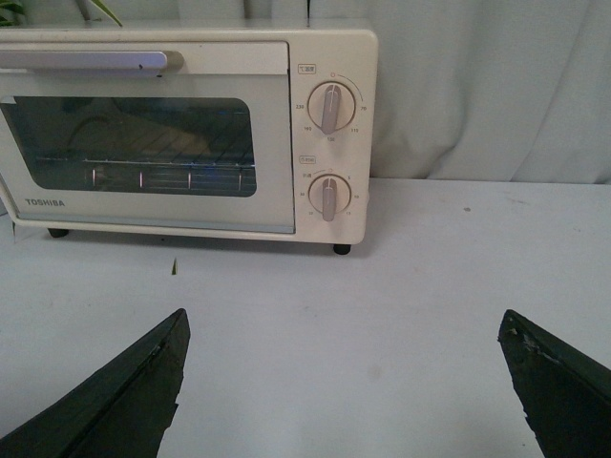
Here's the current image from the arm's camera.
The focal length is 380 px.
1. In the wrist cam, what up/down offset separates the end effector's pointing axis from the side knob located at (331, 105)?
Up 1.1 cm.
